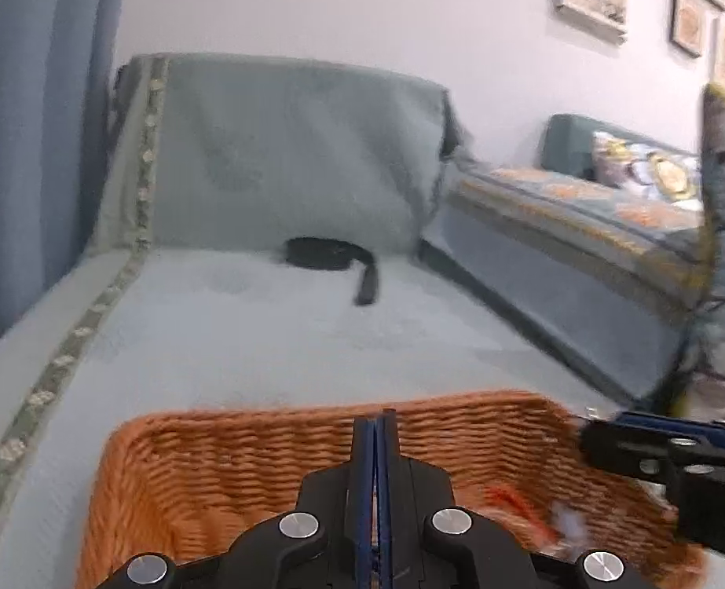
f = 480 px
From where this photo was taken, how far away is the point at <60, 292>, in centimetres? Answer: roughly 67.7 centimetres
whats closer to the camera the point at <389, 210> or the point at <470, 291> Answer: the point at <470, 291>
Range to the point at <73, 107>, in centimetres? Answer: roughly 85.5 centimetres
I want the one farther from the camera, the point at <211, 448> or the point at <684, 278>. Answer: the point at <684, 278>
From where this photo was taken, how far away is the point at <97, 106>, in centimetres? Answer: roughly 97.4 centimetres
Say how far the point at <73, 107> is from the point at <211, 448>. Measure in centimetres. Answer: roughly 93.8 centimetres
Let me check the distance from the point at <60, 292> to the point at <470, 291>. Measure in centimetres. Answer: roughly 73.9 centimetres
